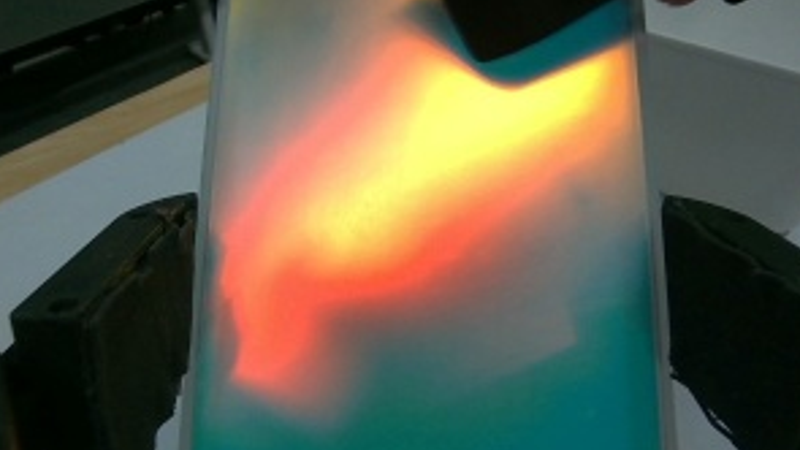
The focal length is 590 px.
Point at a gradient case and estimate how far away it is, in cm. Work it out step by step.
Position in the image: (421, 394)
Edges: (204, 211), (646, 211)
Size in the image = 646 - 204 = 442 px
Physical size ≈ 6.4 cm
Depth = focal length * physical size / size in the image = 590 * 6.4 / 442 = 8.5 cm
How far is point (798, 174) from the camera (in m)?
0.275
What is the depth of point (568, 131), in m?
0.086
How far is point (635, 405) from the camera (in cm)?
8.1
